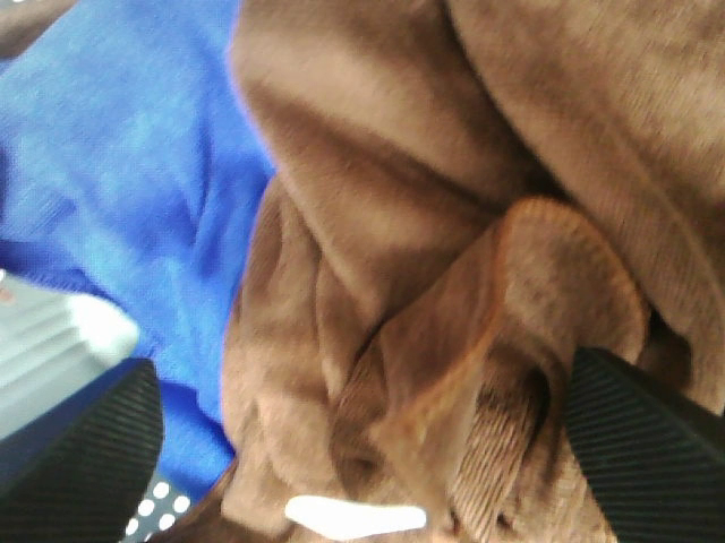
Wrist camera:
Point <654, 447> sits 9 cm from the camera.
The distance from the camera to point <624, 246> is 13 cm.
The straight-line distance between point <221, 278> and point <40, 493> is 12 cm.
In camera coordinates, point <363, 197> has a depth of 15 cm.
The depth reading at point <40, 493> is 8 cm.
